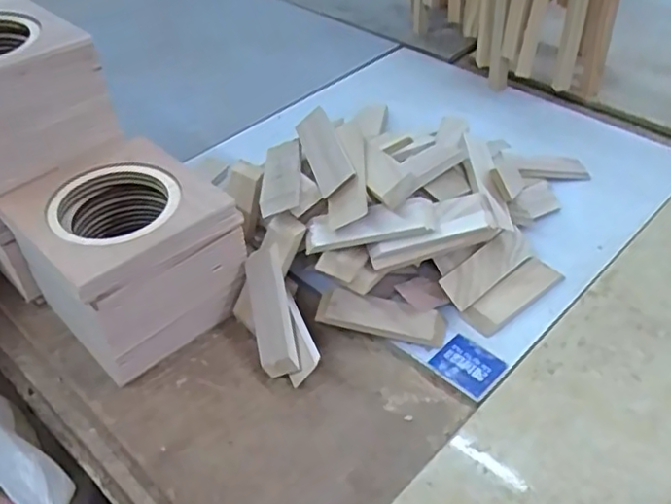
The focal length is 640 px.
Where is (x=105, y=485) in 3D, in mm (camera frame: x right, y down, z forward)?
(-163, 165, 453)

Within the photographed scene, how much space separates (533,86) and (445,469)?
0.498 meters

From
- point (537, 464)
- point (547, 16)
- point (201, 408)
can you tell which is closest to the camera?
point (537, 464)

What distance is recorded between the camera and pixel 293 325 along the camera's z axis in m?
0.470

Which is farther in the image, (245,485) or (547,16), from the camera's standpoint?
(547,16)

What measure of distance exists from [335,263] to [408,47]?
1.587 ft

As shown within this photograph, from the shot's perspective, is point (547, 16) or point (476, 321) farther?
point (547, 16)

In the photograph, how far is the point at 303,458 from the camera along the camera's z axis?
431mm

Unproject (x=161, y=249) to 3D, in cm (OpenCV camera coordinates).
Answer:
(-11.6, -0.2, 43.0)

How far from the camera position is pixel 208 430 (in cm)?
44.9

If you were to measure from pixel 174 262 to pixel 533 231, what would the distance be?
0.313 metres

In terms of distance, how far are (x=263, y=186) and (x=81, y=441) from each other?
0.764 ft

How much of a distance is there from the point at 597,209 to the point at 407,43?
0.395 m

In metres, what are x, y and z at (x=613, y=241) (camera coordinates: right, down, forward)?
(0.247, -0.009, 0.571)

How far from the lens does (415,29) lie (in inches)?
34.23

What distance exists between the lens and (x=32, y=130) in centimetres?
47.4

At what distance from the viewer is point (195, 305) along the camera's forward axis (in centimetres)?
48.8

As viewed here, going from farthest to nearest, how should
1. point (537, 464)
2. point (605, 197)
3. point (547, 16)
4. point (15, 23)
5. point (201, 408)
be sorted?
1. point (547, 16)
2. point (605, 197)
3. point (15, 23)
4. point (201, 408)
5. point (537, 464)

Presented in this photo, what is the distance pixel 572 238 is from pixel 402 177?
7.90 inches

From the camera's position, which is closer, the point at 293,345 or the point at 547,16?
the point at 293,345

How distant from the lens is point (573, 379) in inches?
18.28

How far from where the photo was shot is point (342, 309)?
0.495 meters

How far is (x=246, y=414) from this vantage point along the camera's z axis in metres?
0.460
